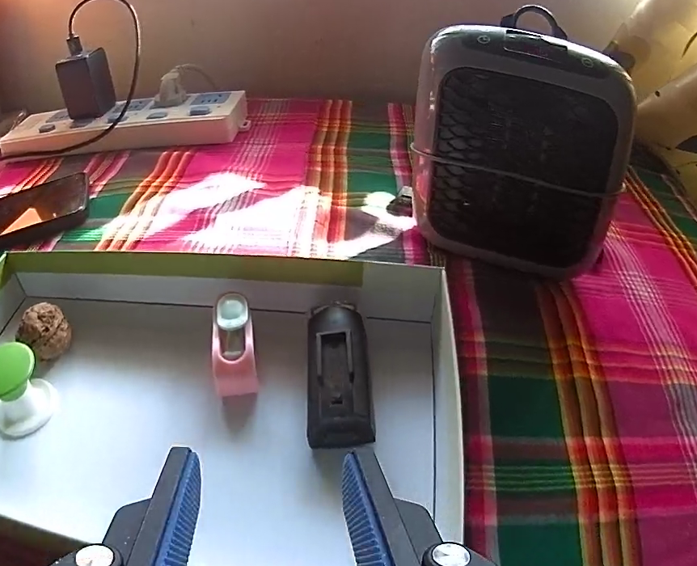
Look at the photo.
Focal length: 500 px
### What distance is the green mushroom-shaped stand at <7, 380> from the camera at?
6.8in

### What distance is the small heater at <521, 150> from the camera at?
9.4in

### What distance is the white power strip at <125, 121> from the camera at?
16.0in

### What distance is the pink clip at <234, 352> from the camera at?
8.2in

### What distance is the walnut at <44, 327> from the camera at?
8.1in

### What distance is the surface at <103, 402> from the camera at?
8.0in

